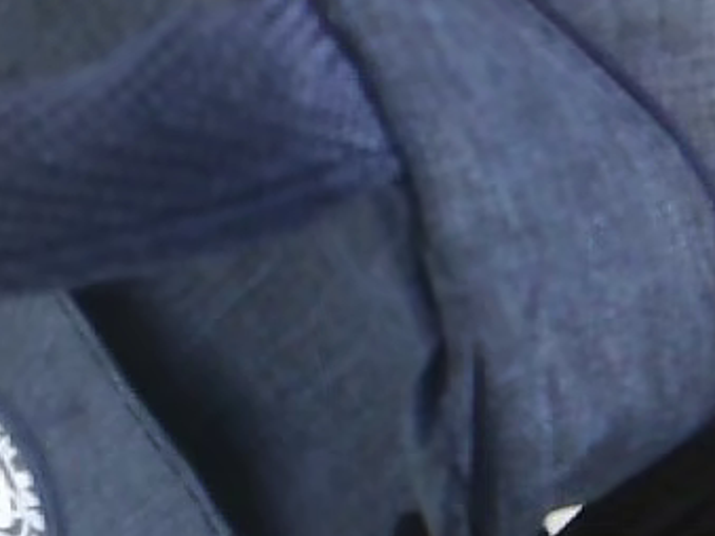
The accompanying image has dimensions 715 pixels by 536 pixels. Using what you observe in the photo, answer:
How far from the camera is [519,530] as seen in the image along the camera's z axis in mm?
99

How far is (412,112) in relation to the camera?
96 mm

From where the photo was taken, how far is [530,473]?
0.318 feet

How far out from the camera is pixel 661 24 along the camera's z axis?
11.1cm

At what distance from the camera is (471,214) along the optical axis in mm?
94

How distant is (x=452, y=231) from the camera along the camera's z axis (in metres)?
0.093
